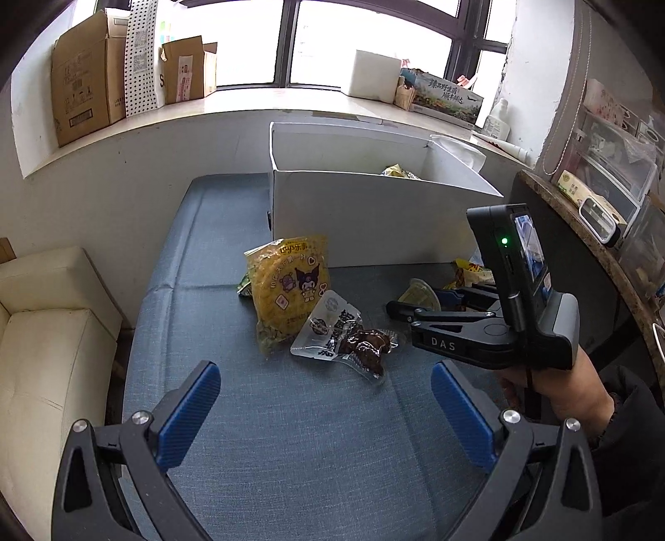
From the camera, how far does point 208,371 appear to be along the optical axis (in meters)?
0.096

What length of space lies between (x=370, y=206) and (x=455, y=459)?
0.253 metres

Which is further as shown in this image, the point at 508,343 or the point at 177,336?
the point at 177,336

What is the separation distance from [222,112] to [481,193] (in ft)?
1.436

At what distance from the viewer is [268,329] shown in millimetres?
209

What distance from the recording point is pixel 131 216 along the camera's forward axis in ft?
1.459

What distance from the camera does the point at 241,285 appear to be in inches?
9.88

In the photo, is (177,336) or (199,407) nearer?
(199,407)

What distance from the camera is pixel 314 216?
0.785ft

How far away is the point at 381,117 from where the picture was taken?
429 mm

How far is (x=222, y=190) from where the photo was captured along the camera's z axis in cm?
39.8

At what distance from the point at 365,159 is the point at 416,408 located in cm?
38.4

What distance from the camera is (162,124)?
32.8 cm

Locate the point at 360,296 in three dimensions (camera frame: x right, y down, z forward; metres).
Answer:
(0.035, 0.009, 0.277)

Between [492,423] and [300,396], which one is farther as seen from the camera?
[300,396]

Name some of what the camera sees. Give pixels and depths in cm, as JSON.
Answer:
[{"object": "white box", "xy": [373, 216], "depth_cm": 25.2}, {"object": "blue tabletop", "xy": [291, 436], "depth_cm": 17.4}]

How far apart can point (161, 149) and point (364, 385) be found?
0.524 m

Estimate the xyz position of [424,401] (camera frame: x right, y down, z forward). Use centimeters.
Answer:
(8.8, 10.2, 20.5)
